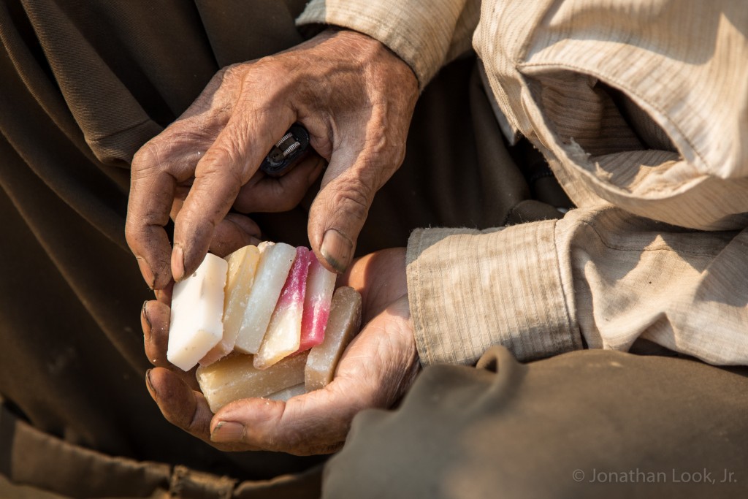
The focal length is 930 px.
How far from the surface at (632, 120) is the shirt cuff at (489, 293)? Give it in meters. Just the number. 0.10
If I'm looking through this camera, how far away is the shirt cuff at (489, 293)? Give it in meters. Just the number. 0.41
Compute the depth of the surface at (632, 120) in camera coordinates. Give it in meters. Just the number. 0.42
